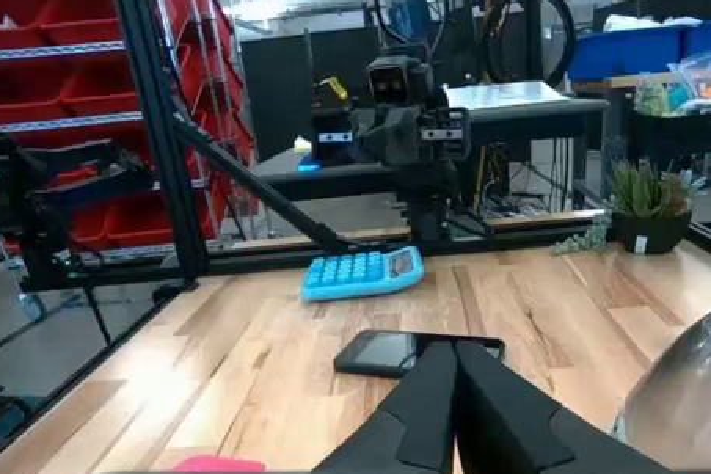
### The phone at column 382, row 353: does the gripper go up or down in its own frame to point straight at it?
Go down.

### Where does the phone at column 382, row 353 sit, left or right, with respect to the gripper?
Left, that's it.

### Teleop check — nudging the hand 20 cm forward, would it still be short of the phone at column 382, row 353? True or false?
true

